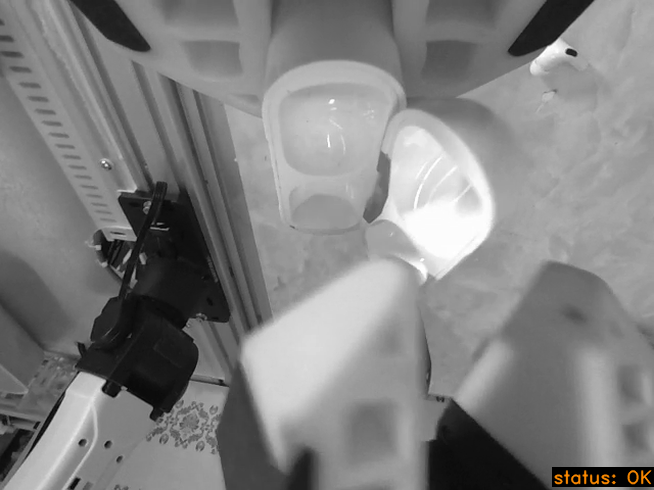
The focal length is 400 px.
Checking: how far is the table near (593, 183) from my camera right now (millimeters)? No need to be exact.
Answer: 283 millimetres
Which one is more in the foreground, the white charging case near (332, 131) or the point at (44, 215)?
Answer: the white charging case near (332, 131)
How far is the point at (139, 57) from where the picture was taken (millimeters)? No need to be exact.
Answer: 63 millimetres
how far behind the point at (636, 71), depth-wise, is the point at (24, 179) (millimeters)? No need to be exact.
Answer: 156 millimetres
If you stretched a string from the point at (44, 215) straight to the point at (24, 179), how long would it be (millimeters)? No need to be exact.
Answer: 50 millimetres
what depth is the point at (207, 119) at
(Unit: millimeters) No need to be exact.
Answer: 302 millimetres
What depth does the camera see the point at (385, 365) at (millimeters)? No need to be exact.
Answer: 66 millimetres
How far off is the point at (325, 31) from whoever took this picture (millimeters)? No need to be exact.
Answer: 53 millimetres
